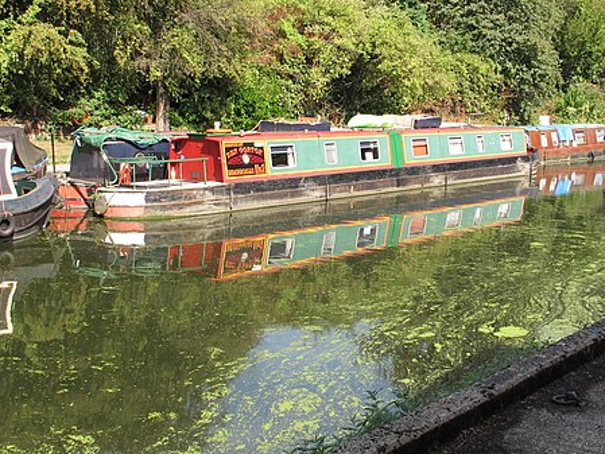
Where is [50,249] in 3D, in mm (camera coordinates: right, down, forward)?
(-3437, 298, 11215)

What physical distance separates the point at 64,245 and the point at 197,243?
185cm

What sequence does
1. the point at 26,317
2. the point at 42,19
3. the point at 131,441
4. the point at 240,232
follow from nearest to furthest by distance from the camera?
the point at 131,441
the point at 26,317
the point at 240,232
the point at 42,19

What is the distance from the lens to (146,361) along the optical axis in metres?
6.57

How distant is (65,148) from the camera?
1867 centimetres

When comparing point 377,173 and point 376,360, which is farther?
point 377,173

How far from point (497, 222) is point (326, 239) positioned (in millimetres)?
3412

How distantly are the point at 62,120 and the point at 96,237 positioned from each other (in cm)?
791

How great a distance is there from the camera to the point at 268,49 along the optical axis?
2155 centimetres

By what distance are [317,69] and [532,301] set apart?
48.6ft

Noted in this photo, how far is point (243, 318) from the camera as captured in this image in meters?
7.84

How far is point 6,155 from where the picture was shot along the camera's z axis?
11476 mm

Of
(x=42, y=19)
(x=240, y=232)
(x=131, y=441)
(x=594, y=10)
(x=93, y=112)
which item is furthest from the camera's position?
(x=594, y=10)

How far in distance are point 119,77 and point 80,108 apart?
1.18m

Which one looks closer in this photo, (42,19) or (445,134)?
(42,19)

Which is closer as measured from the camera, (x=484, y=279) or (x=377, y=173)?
(x=484, y=279)

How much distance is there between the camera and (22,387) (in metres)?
6.05

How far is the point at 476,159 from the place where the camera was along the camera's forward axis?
19.7 m

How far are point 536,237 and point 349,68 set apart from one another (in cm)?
1162

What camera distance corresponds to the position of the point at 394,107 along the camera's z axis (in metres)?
24.2

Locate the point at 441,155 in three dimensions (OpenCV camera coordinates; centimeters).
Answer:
(335, -173, 1911)

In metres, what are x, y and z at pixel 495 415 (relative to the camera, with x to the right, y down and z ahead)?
(0.90, 0.88, 3.78)

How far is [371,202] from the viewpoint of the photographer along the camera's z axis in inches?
637
